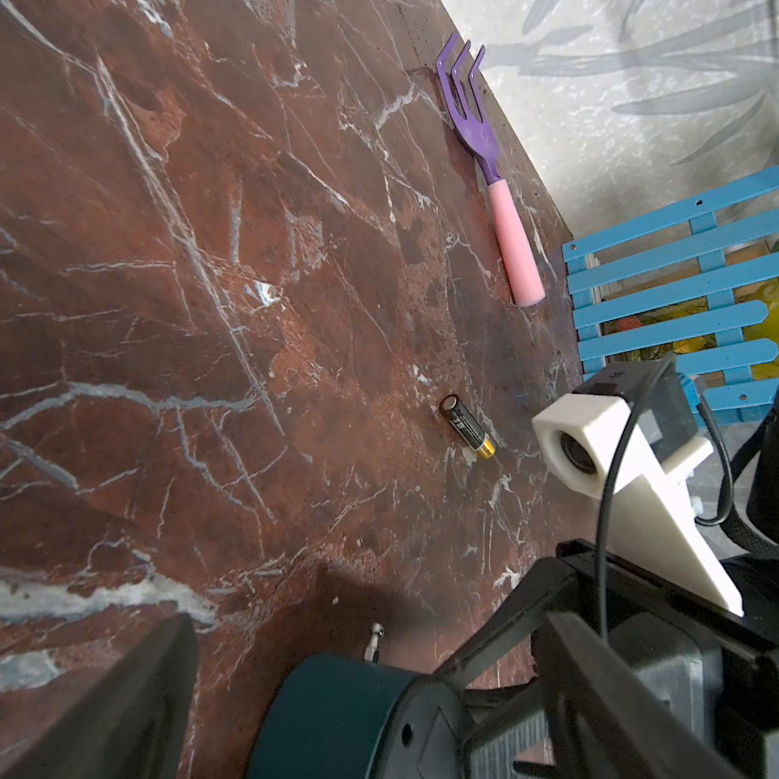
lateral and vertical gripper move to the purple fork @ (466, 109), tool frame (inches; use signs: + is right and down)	[3, -4]
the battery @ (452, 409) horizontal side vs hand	right
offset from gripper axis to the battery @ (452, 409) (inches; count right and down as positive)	[2, 2]
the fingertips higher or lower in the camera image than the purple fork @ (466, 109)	lower
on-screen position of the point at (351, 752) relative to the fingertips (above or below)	below
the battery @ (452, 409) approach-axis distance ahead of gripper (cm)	18
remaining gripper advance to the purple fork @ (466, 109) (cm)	39
